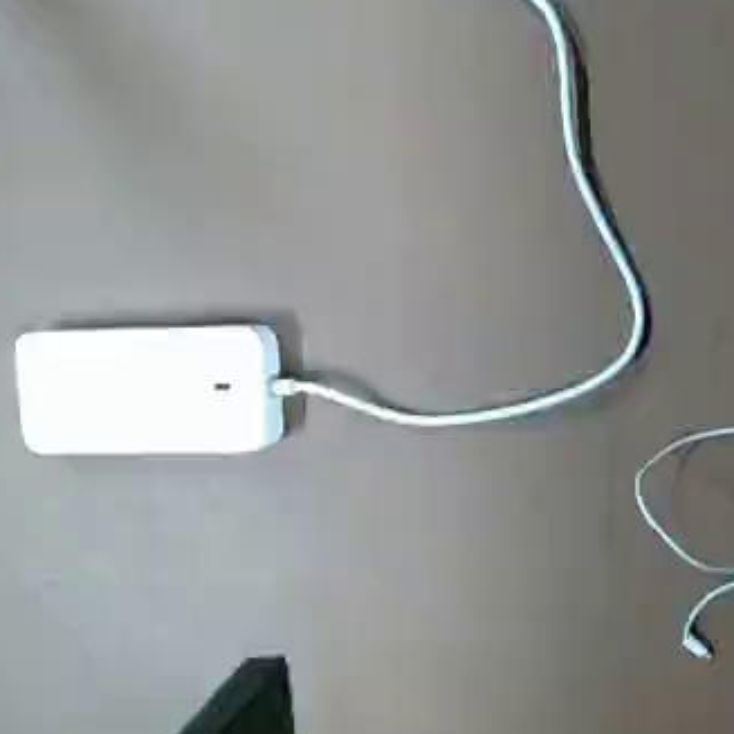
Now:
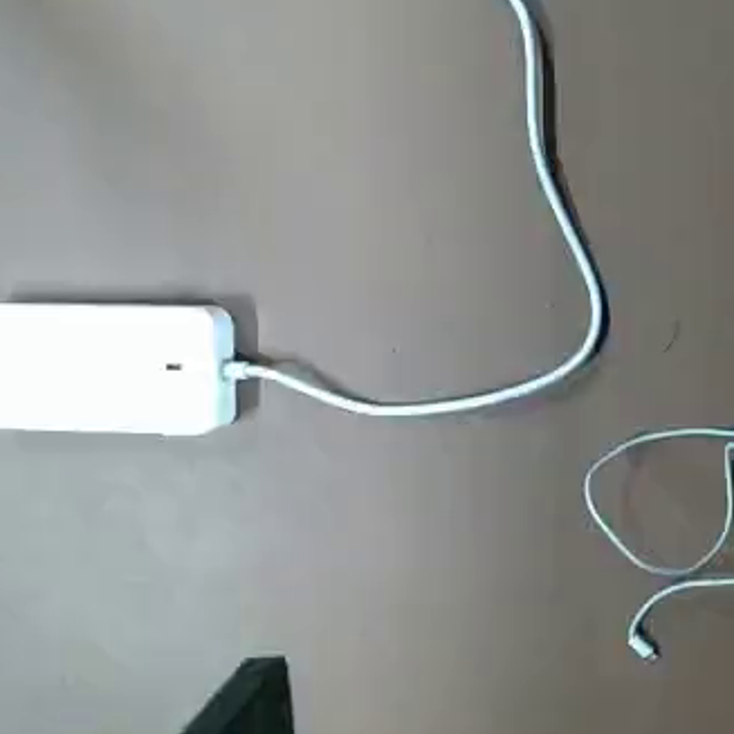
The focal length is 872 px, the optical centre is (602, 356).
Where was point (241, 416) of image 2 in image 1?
[289, 432]
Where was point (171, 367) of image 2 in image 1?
[220, 386]
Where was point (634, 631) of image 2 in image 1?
[688, 631]
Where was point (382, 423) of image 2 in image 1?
[430, 433]
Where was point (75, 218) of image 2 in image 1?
[118, 244]
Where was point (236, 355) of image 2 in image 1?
[283, 372]
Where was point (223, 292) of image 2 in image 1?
[267, 311]
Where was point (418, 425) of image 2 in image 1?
[465, 434]
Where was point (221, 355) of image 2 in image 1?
[267, 373]
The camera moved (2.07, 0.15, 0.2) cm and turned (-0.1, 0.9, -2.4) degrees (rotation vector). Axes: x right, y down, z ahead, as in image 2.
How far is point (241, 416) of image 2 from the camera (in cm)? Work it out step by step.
Match in image 1: (289, 432)
Lens distortion: small
Without the rotation = (289, 432) rotated by (0.1, -0.9, 2.4) degrees = (271, 417)
Parallax in x = 271 − 241 = 30 px
Pixels from centre = 271 − 602 = -331 px
Depth = (focal length × move right − pixels from centre × move ahead) ÷ parallax = (872 × 2.07 − (-331) × 0.2) ÷ 30 = (1805.04 − (-66.2)) ÷ 30 = 1871.24 ÷ 30 = 62.4 cm
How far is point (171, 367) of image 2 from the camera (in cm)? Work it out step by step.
Match in image 1: (220, 386)
Lens distortion: small
Without the rotation = (220, 386) rotated by (0.1, -0.9, 2.4) degrees = (203, 368)
Parallax in x = 203 − 171 = 32 px
Pixels from centre = 203 − 602 = -399 px
Depth = (focal length × move right − pixels from centre × move ahead) ÷ parallax = (872 × 2.07 − (-399) × 0.2) ÷ 32 = (1805.04 − (-79.8)) ÷ 32 = 1884.84 ÷ 32 = 58.9 cm
